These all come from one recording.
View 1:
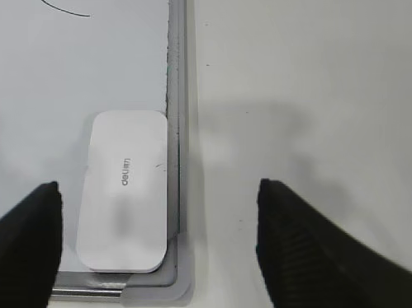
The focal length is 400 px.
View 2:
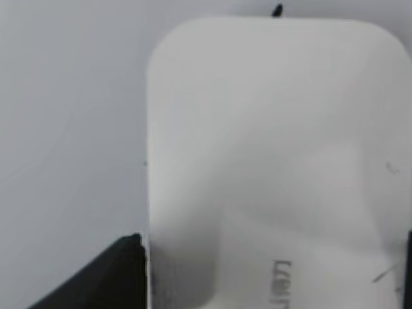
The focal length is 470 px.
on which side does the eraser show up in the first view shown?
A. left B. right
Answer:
A
